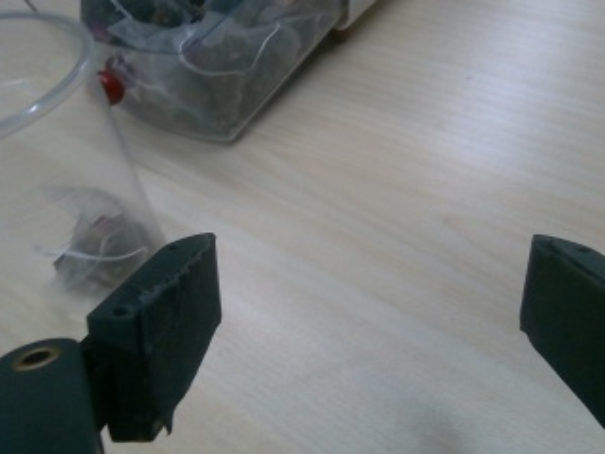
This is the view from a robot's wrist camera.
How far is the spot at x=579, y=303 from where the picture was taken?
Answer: Its depth is about 0.074 m.
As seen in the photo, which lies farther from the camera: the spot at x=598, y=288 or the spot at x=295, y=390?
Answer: The farther one is the spot at x=295, y=390.
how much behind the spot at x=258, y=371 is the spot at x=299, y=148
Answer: Estimated 0.071 m.
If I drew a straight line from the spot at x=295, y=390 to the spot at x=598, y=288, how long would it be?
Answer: ~0.109 m
